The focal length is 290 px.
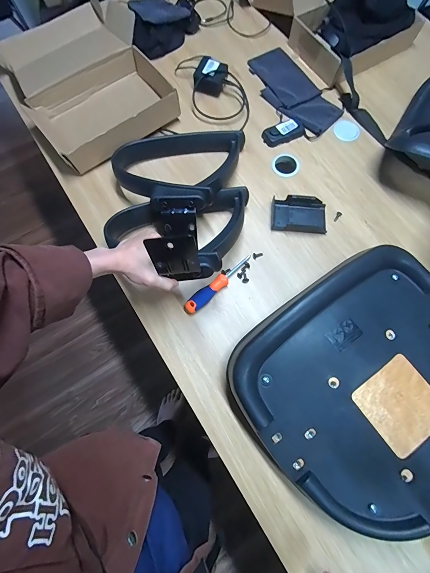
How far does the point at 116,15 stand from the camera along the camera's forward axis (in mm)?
881

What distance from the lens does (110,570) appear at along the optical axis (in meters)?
0.296

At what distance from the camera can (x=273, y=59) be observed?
82.6 cm

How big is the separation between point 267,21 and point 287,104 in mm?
360

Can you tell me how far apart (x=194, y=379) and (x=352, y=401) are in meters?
0.291

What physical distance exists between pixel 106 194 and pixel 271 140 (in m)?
0.444

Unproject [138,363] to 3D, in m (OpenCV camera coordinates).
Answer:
(-0.358, 0.362, 1.346)

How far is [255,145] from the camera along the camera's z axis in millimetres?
752

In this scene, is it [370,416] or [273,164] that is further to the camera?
[273,164]

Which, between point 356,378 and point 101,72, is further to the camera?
point 101,72

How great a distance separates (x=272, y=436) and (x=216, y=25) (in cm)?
115.0

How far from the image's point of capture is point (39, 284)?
14.77 inches

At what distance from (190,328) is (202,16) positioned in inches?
38.00

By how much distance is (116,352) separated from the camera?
1365 mm

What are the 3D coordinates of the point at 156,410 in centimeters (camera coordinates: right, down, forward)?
(-25.7, 54.9, 127.0)

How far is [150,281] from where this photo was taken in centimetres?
48.1

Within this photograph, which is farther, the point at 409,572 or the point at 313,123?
the point at 313,123

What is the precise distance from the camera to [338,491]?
0.461 metres

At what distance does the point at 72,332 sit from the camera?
1.386 metres

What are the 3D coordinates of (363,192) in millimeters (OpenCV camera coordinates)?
(374, -237, 722)

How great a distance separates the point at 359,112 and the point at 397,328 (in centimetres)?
60.9
